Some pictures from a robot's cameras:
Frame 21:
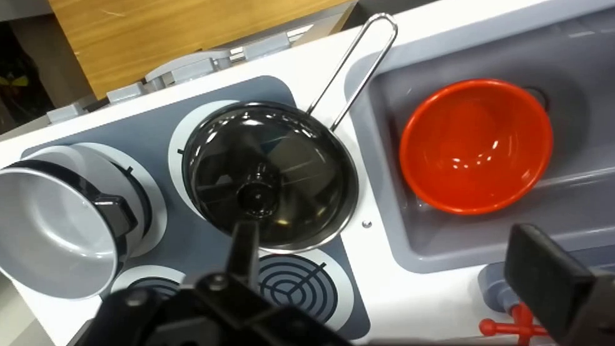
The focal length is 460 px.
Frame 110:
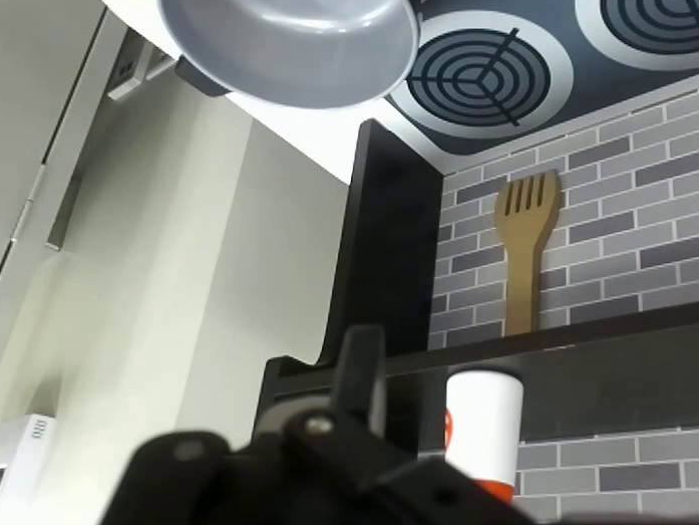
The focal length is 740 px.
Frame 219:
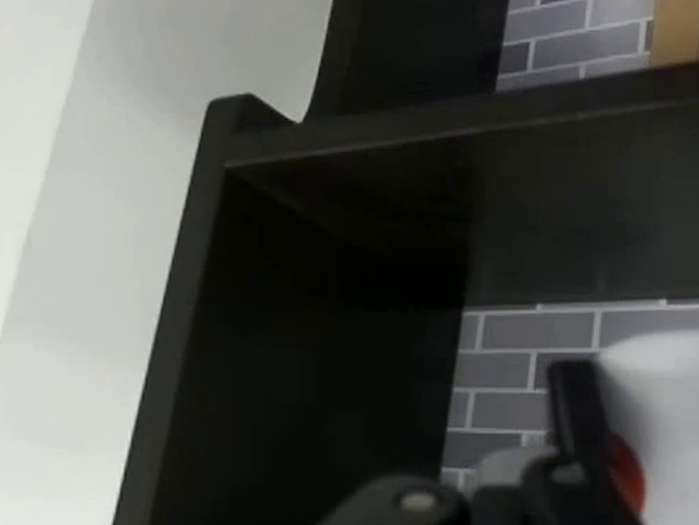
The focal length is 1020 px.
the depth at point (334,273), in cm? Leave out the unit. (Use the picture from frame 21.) 40.1
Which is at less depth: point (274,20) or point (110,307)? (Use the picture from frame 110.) point (274,20)
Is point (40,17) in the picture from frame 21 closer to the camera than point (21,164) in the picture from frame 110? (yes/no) no
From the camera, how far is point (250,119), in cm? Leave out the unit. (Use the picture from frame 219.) 28.1
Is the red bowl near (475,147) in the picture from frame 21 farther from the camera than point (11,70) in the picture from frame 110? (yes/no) no
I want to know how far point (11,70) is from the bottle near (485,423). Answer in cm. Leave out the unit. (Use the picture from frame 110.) 60.8
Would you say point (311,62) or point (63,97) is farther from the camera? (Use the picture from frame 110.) point (63,97)
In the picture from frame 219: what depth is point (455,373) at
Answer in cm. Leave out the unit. 36.1
